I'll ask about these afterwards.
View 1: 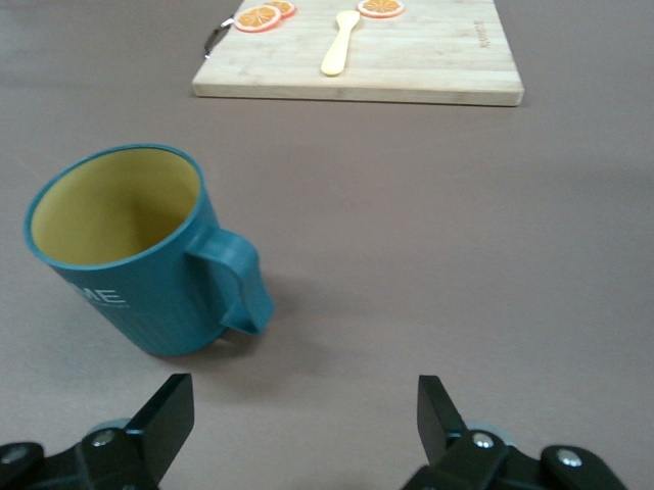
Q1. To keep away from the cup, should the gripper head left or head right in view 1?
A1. right

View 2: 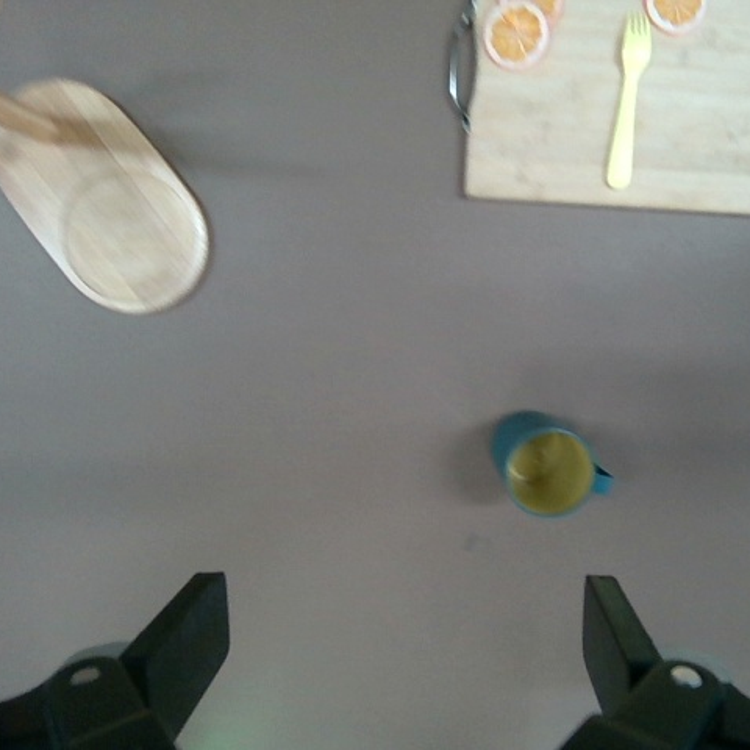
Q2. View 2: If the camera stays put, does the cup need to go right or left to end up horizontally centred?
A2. left

